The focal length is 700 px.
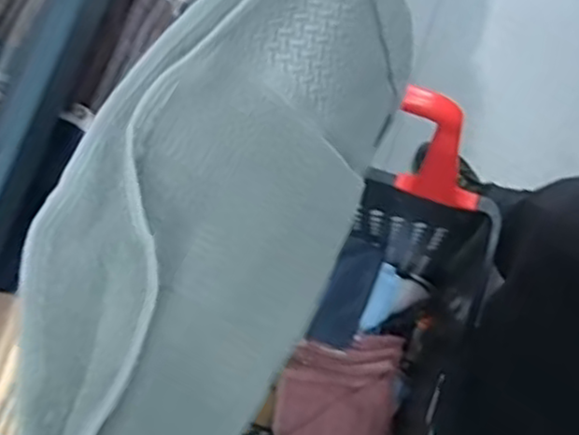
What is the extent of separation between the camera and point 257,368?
0.332m

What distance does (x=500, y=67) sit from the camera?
5.560 feet

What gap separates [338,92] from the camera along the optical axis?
0.276m

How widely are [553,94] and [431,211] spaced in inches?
37.07

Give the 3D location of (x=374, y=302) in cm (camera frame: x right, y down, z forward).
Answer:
(16.3, 15.4, 129.8)

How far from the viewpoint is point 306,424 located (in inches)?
50.92

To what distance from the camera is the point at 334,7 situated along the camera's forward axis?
24.8cm

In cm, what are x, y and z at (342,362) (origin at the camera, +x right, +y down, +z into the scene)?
(10.3, 25.5, 127.8)

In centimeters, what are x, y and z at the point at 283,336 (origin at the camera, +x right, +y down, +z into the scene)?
(-0.1, 5.5, 34.1)

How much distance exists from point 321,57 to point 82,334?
128mm

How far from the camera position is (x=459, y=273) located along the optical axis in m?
1.341

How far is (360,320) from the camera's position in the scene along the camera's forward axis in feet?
4.199

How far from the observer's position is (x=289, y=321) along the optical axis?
0.342 metres

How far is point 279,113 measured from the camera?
264 millimetres
